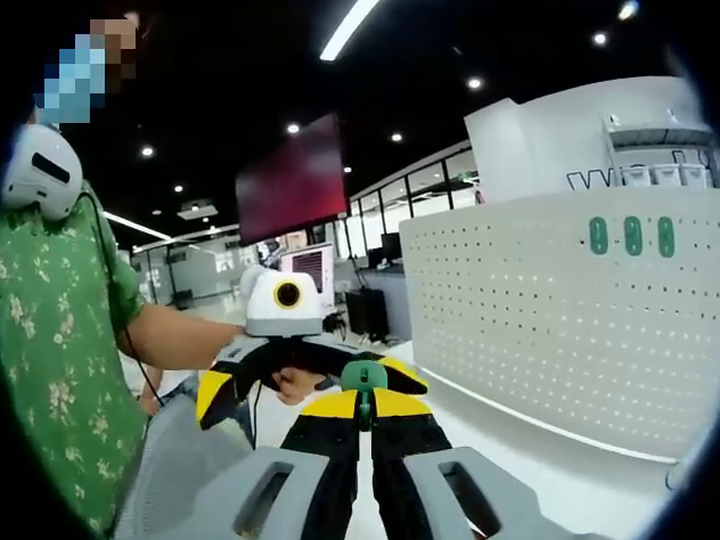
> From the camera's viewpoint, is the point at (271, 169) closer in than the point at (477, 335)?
no
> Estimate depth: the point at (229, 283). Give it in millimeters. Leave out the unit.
4837
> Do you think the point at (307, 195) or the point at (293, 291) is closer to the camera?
point at (293, 291)
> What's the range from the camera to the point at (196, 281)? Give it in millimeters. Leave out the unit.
4599
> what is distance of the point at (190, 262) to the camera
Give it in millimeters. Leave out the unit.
4559
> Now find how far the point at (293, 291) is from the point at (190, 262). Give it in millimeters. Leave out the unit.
5790
